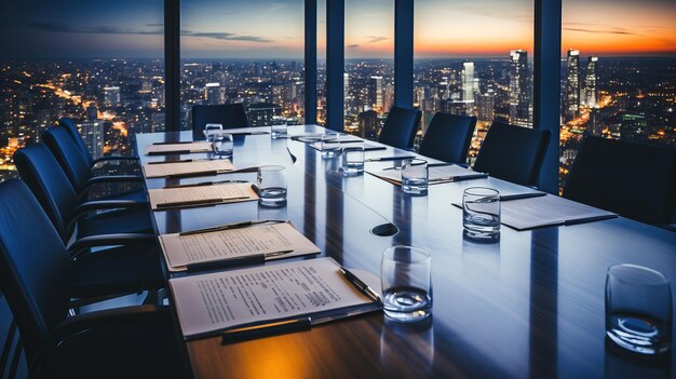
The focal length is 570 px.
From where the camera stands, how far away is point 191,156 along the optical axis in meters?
3.22

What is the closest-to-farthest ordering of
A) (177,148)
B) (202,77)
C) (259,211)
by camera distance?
(259,211) < (177,148) < (202,77)

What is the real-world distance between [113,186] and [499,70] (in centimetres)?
312

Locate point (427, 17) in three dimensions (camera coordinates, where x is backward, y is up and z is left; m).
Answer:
(-5.54, 1.68, -0.87)

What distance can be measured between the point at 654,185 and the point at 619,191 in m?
0.15

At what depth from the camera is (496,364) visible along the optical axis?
91cm

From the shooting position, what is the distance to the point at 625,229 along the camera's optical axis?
169 cm

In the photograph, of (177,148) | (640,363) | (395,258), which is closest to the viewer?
(640,363)

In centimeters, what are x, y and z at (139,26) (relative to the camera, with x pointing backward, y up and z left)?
(-582, 168, 204)

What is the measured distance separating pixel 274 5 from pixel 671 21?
451 centimetres

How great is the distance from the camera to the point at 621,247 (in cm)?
152

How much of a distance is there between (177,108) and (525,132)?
4.15m

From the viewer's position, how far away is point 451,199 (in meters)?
2.11

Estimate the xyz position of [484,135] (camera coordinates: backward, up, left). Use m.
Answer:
(-3.25, 0.31, -0.84)

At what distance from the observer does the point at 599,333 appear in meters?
1.01

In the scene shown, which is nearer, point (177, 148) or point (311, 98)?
point (177, 148)

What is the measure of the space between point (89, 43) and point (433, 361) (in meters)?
5.69

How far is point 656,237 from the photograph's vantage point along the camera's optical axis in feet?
5.32

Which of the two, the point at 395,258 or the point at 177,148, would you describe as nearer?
the point at 395,258

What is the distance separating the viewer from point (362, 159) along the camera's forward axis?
266 centimetres

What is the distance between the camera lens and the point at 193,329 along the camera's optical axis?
3.36 feet

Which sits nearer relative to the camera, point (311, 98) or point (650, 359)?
point (650, 359)

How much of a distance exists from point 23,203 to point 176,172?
3.53 ft
